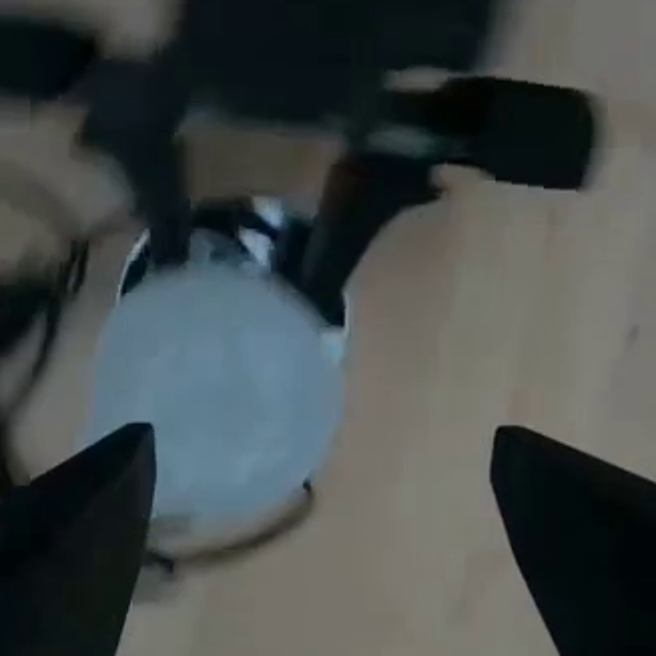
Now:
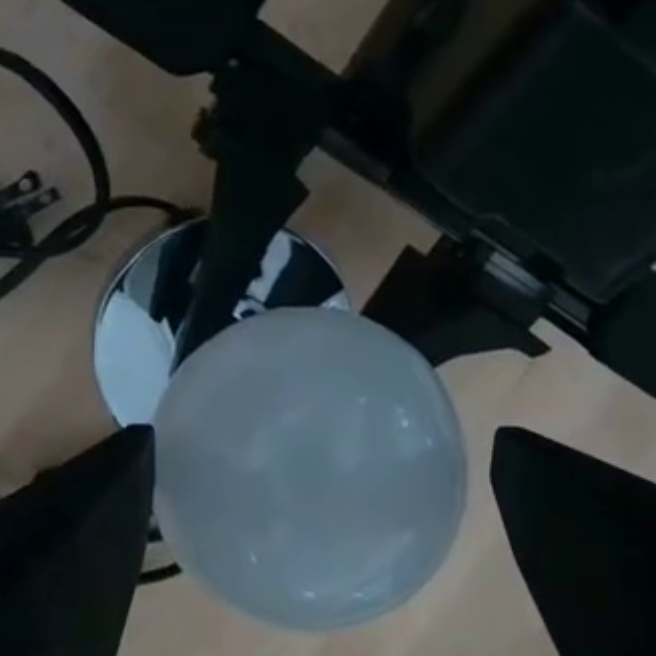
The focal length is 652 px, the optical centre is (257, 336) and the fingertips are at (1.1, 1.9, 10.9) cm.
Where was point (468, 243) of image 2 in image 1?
[356, 135]
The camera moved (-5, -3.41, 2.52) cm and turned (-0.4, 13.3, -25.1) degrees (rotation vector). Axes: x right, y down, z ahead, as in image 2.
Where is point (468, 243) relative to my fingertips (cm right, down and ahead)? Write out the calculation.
In image 1: (356, 135)
Lens distortion: small
Without the rotation = (356, 135) rotated by (0.4, -13.3, 25.1) degrees = (284, 162)
Disparity in x = 284 - 468 = -184 px
Pixels from centre = 284 - 257 = 27 px
Depth = (focal length * move right - pixels from centre * move ahead) / disparity = (652 * (-5) - 27 * 2.52) / (-184) = (-3260 - 68.04) / (-184) = -3328.04 / (-184) = 18.1 cm
Right of the camera = (x - centre x) * depth / focal length = (468 - 257) * 18.1 / 652 = 5.9 cm
Down from the camera = (y - centre y) * depth / focal length = (243 - 336) * 18.1 / 652 = -2.6 cm
From the fingertips = (right, down, depth) - fingertips = (5.9, -2.6, 18.1) - (1.1, 1.9, 10.9) = (4.8, -4.5, 7.2) cm
Between the fingers? no
